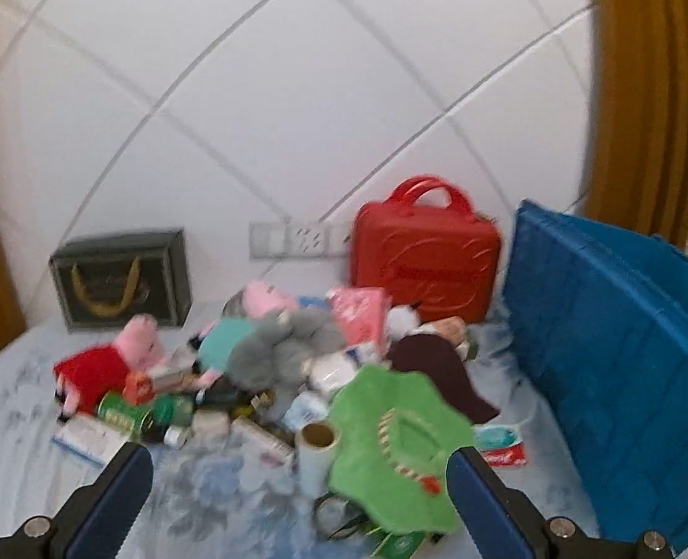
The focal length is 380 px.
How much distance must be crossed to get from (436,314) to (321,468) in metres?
0.442

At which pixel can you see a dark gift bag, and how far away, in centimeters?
(118, 279), 62.3 centimeters

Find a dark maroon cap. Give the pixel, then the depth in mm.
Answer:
(440, 374), 516 mm

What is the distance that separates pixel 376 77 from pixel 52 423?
845mm

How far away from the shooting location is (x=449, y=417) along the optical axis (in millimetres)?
437

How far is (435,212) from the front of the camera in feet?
2.316

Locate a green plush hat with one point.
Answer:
(395,460)

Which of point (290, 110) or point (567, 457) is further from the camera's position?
point (290, 110)

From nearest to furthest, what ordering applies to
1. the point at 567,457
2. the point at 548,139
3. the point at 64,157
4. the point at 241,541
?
the point at 241,541 < the point at 567,457 < the point at 64,157 < the point at 548,139

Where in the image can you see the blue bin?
(642,387)

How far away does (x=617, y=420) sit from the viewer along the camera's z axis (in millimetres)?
326

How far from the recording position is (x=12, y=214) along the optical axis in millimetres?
613

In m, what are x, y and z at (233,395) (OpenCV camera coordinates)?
(-0.135, 0.141, 0.436)

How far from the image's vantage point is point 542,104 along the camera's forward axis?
2.488ft

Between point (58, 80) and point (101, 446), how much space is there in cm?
71.3

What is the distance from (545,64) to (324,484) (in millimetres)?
977

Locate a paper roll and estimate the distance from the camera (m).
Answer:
(315,454), 0.349 m

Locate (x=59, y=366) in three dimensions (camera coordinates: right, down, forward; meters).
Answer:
(-0.411, 0.112, 0.427)

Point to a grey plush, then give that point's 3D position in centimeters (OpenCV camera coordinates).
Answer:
(279,343), at (-7.7, 7.5, 44.2)

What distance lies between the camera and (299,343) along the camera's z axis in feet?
1.466

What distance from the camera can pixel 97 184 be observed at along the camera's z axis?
2.134 feet

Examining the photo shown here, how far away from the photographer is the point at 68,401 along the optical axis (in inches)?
16.32

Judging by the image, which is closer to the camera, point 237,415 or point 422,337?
point 237,415
